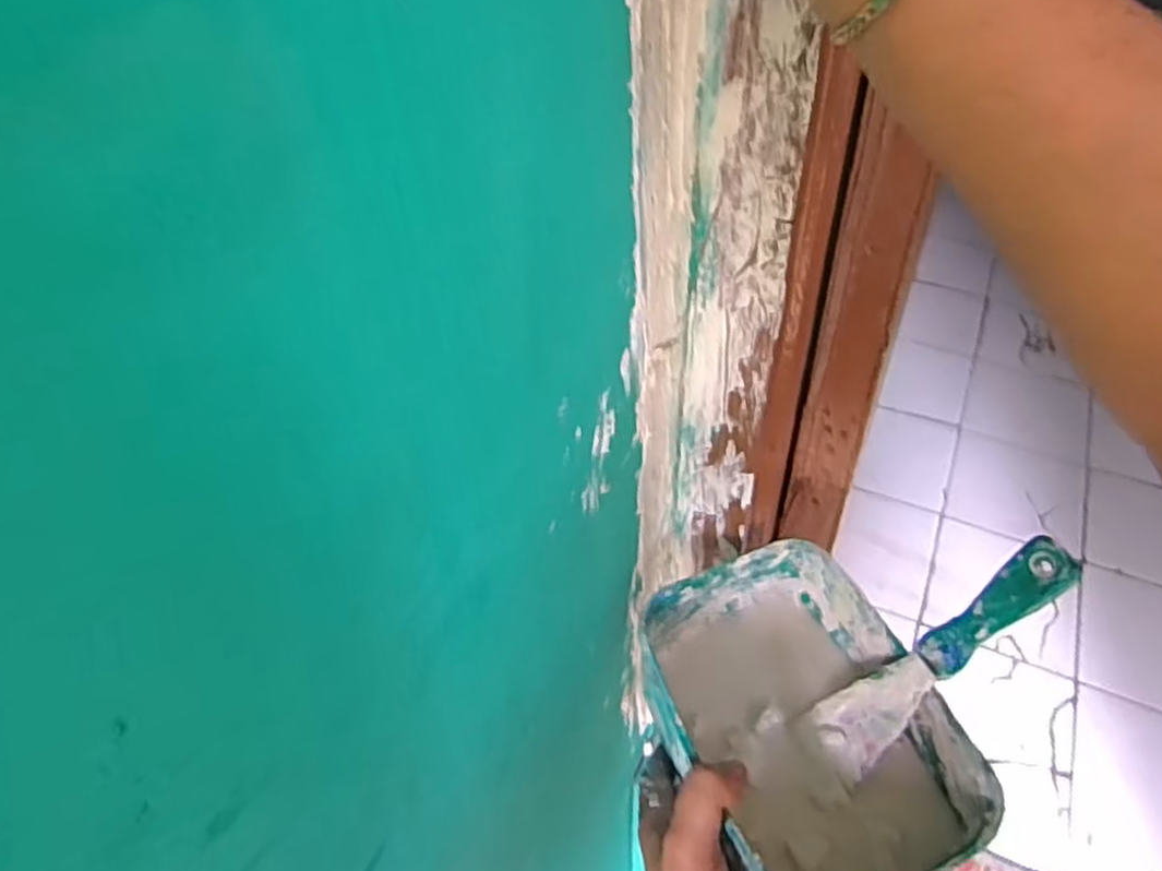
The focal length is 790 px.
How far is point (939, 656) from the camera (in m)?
0.440
